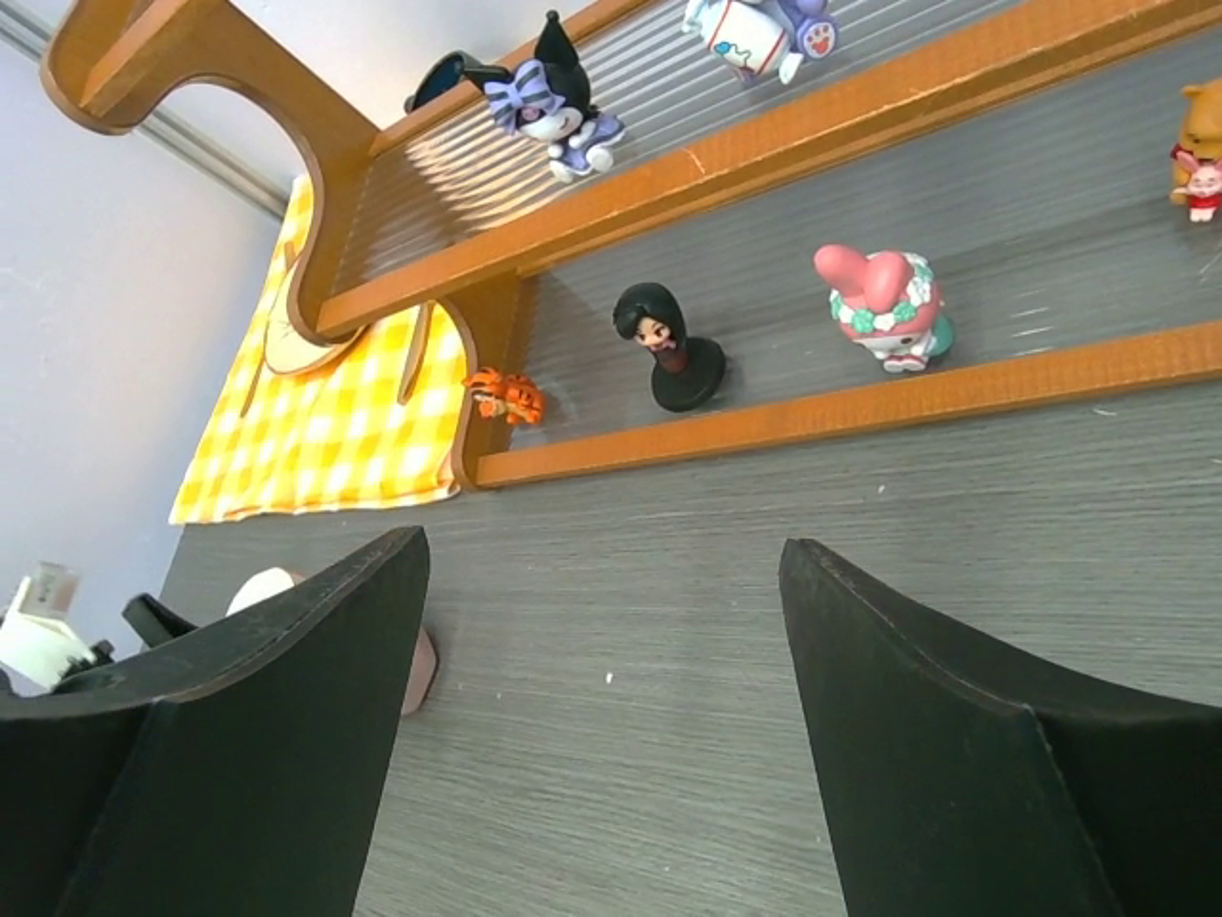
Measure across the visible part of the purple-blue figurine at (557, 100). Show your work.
True span: about 3.7 cm
Edges: (507, 130), (589, 82)
Span in pixels = sqrt((589 - 507)^2 + (130 - 82)^2) = 95 px
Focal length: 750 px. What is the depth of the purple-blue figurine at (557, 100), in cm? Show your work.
Depth = focal length * true span / span in pixels = 750 * 3.7 / 95 = 29.2 cm
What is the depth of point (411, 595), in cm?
13.9
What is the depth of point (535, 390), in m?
0.48
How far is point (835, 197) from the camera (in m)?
0.42
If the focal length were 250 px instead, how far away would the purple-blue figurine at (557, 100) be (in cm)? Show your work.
Depth = focal length * true span / span in pixels = 250 * 3.7 / 95 = 9.7 cm
